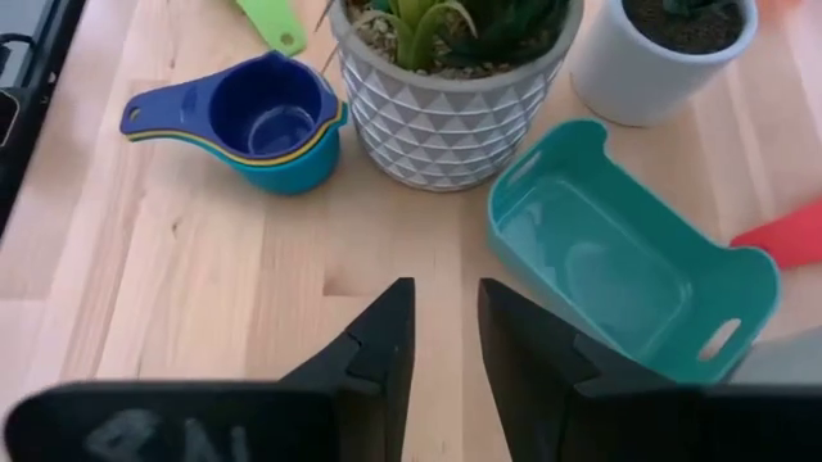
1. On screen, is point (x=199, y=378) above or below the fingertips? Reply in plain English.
Point (x=199, y=378) appears below the fingertips in the image.
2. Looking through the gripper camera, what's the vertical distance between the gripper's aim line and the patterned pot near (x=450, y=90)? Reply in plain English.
To line the gripper up with the patterned pot near (x=450, y=90) in its own frame, it must move 49 mm up.
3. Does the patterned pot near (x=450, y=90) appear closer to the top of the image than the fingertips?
Yes.
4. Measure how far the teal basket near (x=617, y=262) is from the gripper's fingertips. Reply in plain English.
The teal basket near (x=617, y=262) sits 221 mm from the gripper's fingertips.
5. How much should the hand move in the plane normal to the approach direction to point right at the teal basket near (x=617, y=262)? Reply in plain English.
To line the gripper up with the teal basket near (x=617, y=262) in its own frame, it should move 132 mm right and 66 mm down.
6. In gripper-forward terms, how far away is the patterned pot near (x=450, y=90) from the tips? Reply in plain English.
Projected onto the approach axis, the distance from the fingertips to the patterned pot near (x=450, y=90) comes to 105 mm.
